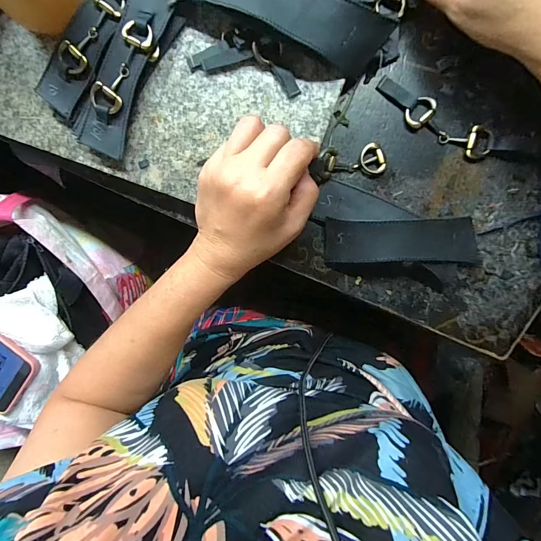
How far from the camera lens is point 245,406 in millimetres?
271

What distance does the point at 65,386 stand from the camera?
0.289 metres

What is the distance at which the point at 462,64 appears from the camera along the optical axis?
0.910 ft

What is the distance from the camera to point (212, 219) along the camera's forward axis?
0.251 metres

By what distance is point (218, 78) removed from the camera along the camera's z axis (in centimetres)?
26.3

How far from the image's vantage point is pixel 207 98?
0.872ft

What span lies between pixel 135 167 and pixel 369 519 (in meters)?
0.303

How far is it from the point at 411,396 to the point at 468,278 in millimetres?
145

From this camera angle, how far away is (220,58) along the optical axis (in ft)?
0.844

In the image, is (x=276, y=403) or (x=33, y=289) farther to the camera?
(x=33, y=289)

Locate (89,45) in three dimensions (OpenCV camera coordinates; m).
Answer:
(-0.148, -0.183, 0.244)

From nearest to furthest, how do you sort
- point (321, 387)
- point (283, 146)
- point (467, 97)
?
1. point (283, 146)
2. point (467, 97)
3. point (321, 387)

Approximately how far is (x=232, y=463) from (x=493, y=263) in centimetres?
26.5

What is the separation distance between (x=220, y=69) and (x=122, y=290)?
0.292m

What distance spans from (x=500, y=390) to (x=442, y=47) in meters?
0.821

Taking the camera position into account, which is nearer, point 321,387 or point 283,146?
point 283,146

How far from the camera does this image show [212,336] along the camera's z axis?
0.400 meters

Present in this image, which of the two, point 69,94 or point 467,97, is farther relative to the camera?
point 467,97

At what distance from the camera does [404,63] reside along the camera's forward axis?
0.923 feet

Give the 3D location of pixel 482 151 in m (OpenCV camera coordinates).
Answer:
(0.168, -0.097, 0.285)

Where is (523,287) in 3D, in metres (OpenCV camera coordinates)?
(0.208, 0.013, 0.304)

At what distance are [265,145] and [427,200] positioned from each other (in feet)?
0.503

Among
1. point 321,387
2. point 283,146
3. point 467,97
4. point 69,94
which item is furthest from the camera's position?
point 321,387
